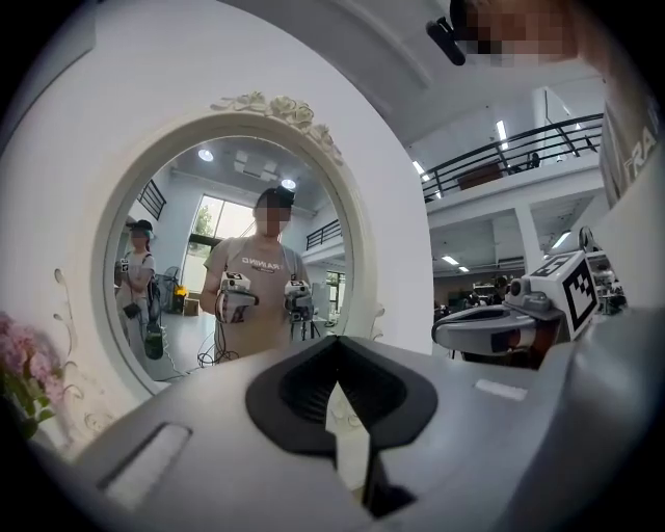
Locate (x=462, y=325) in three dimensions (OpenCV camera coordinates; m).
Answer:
(0.126, 0.063, 0.124)

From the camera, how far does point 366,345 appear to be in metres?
0.091

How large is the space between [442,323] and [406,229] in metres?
0.509

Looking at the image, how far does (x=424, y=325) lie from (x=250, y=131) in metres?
0.890

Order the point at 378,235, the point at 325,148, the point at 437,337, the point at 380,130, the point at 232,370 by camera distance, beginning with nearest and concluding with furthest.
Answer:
the point at 232,370, the point at 437,337, the point at 325,148, the point at 378,235, the point at 380,130

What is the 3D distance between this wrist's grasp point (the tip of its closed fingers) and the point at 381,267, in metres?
0.340

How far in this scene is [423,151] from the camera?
8.234 ft

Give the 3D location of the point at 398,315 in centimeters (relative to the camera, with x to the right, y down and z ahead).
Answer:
(20.2, 17.0, 46.9)

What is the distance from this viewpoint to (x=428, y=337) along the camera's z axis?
678 mm

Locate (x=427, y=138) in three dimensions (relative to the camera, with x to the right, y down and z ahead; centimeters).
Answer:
(174.4, -234.5, 225.7)

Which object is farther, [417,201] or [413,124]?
[413,124]

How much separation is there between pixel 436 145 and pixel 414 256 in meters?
3.257

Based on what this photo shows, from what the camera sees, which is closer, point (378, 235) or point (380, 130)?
point (378, 235)

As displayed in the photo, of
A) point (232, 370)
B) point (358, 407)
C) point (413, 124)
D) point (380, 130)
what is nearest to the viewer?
point (232, 370)

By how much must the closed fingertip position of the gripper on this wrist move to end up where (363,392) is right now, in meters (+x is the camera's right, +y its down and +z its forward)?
(0.008, 0.022, -0.035)

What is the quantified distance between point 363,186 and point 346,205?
112 mm

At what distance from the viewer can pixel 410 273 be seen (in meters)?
0.565

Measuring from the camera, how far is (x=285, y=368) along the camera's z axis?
67 millimetres

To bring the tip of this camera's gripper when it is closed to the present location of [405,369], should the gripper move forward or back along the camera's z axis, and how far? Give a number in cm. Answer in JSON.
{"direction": "back", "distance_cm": 5.4}

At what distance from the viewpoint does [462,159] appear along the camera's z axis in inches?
81.10

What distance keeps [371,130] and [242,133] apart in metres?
0.515

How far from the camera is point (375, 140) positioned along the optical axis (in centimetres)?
51.6

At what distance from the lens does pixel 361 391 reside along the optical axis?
0.077 metres

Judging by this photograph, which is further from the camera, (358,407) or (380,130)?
(380,130)

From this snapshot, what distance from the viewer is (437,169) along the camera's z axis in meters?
2.429

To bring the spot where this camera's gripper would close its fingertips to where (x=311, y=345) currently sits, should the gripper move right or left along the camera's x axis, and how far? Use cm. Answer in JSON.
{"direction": "left", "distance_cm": 2.4}

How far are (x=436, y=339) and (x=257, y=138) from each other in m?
0.444
